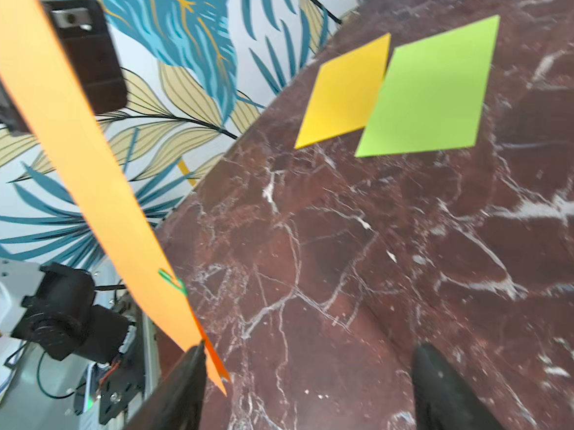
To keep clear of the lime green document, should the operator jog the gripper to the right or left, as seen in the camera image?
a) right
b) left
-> b) left
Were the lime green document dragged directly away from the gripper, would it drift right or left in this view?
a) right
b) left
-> a) right
